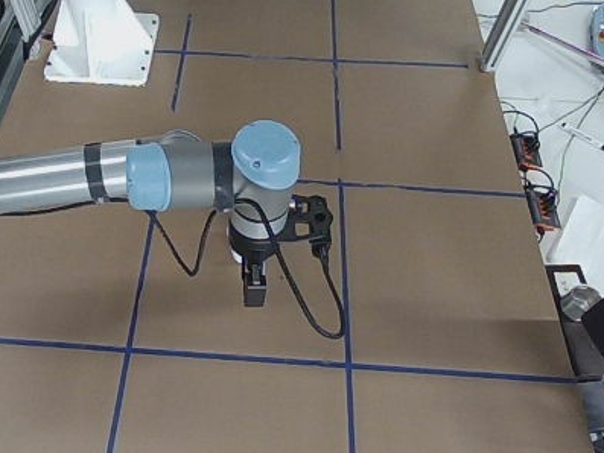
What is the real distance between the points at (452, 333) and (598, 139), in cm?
78.1
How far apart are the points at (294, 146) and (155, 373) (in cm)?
57.7
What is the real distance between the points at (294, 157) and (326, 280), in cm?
55.6
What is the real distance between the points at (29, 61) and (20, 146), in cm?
28.3
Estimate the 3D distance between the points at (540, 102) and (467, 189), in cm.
48.4
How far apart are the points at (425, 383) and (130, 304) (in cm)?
55.6
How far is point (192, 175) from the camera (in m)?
0.613
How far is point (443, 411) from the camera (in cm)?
96.4
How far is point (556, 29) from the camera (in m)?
1.705
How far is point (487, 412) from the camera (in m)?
0.961
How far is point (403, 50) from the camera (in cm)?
149.7
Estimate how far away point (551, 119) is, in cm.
149.0
